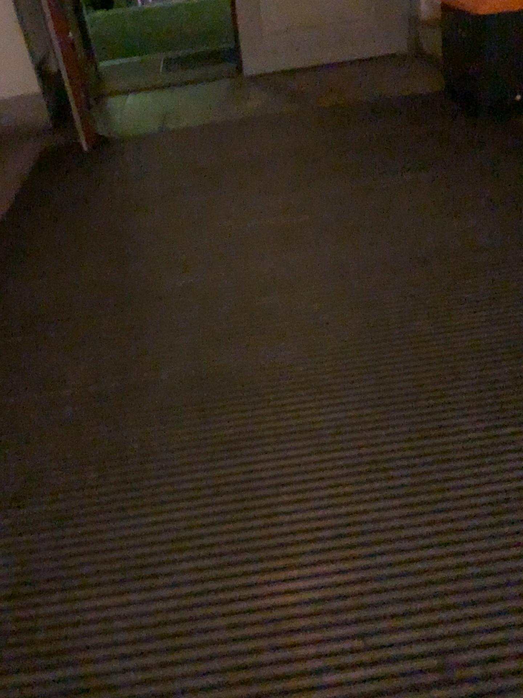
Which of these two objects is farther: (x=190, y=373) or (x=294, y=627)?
(x=190, y=373)

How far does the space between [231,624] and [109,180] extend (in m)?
3.15

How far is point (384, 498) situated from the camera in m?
1.60

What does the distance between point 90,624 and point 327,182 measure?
104 inches

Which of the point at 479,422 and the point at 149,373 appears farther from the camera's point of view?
the point at 149,373

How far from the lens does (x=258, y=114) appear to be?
456 centimetres

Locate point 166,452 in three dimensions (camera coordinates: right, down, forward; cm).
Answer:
(-30, 35, 184)

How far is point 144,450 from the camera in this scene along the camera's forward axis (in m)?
1.85

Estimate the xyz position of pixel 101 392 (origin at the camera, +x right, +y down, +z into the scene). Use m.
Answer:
(-0.57, 0.18, 2.10)

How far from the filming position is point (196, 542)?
5.12 ft

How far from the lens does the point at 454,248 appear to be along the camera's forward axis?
2.62 m

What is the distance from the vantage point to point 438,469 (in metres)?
1.66

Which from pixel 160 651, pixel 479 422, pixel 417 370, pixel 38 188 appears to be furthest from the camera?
pixel 38 188

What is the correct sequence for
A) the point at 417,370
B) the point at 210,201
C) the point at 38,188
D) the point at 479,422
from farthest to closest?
the point at 38,188, the point at 210,201, the point at 417,370, the point at 479,422

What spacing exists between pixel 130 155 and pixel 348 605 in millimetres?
3611

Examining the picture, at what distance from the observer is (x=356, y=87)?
480 centimetres

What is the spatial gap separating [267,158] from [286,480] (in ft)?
8.65

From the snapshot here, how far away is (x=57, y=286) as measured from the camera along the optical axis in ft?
9.07

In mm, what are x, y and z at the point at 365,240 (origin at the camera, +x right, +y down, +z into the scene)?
(496, -481, 2768)

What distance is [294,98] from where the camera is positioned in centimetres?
478

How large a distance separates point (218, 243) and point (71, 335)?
90cm

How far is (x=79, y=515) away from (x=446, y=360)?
1.29 metres

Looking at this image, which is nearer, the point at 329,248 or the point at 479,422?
the point at 479,422
